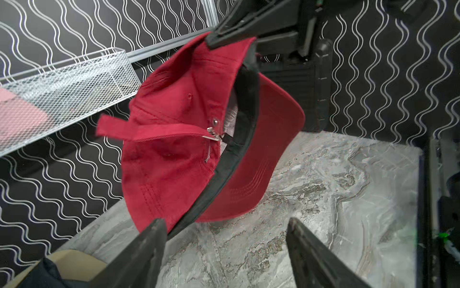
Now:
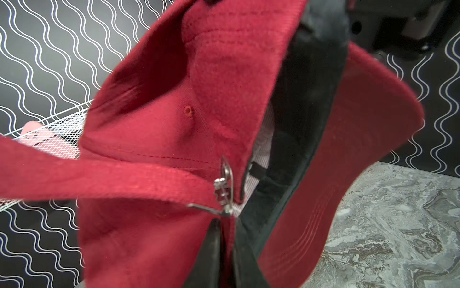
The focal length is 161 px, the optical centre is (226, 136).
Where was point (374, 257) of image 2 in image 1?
[314, 193]
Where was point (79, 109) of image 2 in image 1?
[40, 73]
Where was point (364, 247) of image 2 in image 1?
[308, 188]
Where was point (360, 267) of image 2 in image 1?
[304, 201]
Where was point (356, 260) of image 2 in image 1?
[302, 197]
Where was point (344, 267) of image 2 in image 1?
[294, 202]
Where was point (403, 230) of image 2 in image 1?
[334, 174]
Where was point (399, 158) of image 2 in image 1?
[338, 127]
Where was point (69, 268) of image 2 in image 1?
[39, 241]
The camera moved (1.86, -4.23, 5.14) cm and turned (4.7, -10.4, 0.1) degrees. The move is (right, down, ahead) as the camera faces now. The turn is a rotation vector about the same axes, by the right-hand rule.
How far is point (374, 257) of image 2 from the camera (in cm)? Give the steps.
Match in image 1: (314, 193)
Lens distortion: small, but non-square pixels can throw off triangulation
Depth by eye: about 29.6 cm
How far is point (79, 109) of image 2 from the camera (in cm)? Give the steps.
Match in image 1: (40, 73)
Lens distortion: small
Without the rotation = (40, 73) rotated by (-4.7, 10.4, -0.1) degrees = (100, 97)
Disparity in x = 100 - 79 = 21 px
Pixels from centre = 100 - 226 = -126 px
Depth = (focal length * move right - pixels from centre * move ahead) / disparity = (161 * 1.86 - (-126) * 5.14) / 21 = (299.46 - (-647.64)) / 21 = 947.1 / 21 = 45.1 cm
